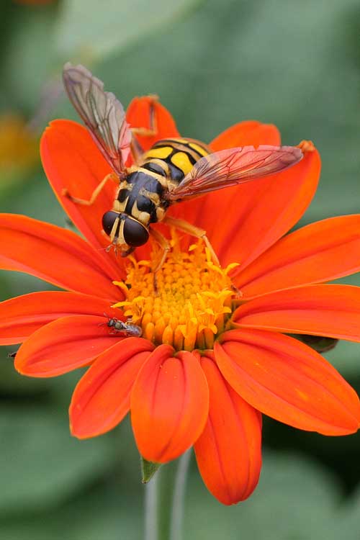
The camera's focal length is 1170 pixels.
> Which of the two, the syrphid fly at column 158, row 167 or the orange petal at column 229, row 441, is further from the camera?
the syrphid fly
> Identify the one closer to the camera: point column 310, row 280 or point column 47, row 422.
point column 310, row 280
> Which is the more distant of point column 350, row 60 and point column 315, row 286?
point column 350, row 60
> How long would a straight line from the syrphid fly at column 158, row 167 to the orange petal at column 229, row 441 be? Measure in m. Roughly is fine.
~0.05 m
